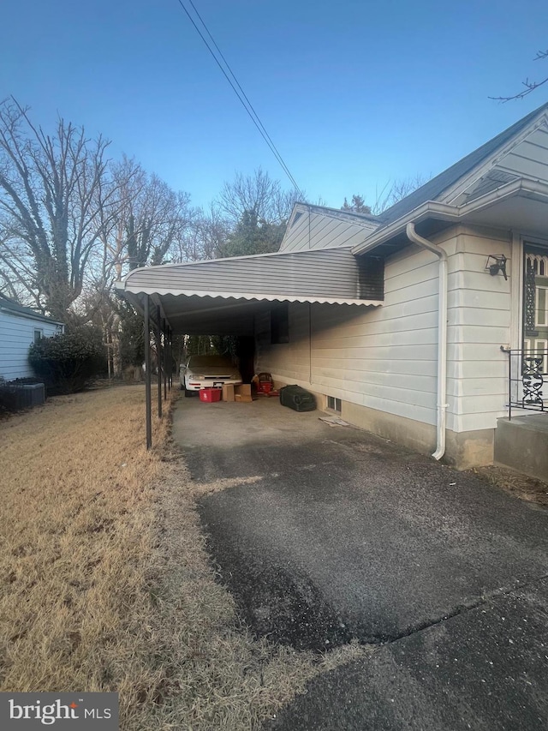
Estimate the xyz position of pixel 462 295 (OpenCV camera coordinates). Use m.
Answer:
(2.25, -0.84, 3.93)

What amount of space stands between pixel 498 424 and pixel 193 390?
8225 millimetres

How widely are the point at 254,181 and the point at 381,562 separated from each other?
2139cm

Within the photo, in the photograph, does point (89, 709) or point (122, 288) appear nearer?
point (89, 709)

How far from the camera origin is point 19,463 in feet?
14.7

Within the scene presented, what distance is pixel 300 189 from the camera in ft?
59.2

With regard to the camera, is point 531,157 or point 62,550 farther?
point 531,157

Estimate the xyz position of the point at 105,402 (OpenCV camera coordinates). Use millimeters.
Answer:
(-5114, 1119, 10016)

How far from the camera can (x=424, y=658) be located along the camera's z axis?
1.55 m

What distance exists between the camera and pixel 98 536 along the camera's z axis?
2.54 meters

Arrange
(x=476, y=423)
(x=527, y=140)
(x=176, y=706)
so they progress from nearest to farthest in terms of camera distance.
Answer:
(x=176, y=706), (x=476, y=423), (x=527, y=140)

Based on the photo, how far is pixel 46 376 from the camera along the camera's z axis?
42.8ft

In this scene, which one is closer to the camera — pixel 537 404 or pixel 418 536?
pixel 418 536

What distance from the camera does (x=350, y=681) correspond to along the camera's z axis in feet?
4.77

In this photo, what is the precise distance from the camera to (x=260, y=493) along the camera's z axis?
3.50 metres

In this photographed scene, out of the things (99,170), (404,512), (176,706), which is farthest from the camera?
(99,170)

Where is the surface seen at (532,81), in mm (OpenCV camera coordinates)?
(2259, -2480, 2883)

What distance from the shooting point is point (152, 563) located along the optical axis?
2225 mm

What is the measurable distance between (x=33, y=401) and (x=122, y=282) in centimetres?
804

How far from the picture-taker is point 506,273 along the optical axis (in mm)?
4145

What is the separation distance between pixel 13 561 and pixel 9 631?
72 cm

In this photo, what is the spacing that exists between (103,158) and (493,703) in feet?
79.7

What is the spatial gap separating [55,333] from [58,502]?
14.3 meters
